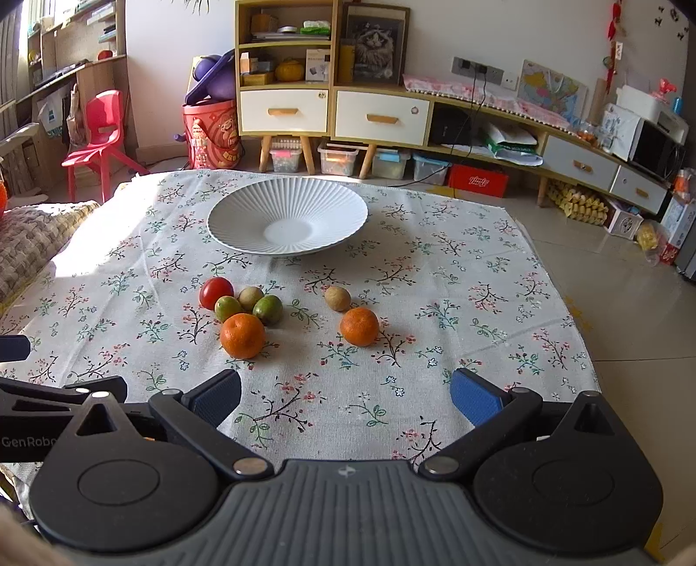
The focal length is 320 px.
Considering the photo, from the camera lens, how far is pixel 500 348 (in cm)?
31.2

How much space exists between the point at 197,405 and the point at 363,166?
52.97 inches

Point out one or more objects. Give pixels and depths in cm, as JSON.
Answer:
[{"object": "cabinet", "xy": [287, 109], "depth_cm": 110.3}]

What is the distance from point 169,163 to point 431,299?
1.620 metres

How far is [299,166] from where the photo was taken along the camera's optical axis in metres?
1.338

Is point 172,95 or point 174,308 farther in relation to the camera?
point 172,95

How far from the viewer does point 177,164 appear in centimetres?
139.1

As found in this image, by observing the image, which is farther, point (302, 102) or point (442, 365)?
point (302, 102)

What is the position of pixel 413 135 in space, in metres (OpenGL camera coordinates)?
(0.266, 0.636, -1.150)

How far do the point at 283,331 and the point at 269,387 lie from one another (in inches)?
2.54

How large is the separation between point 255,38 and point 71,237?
1077mm

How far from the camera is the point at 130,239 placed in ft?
1.327

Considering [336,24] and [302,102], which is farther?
[302,102]

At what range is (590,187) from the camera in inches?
46.06

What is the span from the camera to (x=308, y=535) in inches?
1.53

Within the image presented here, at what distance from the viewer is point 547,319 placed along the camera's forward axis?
348mm

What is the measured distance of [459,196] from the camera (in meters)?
1.292

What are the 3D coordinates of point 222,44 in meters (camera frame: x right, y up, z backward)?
(-0.573, 1.166, -1.081)
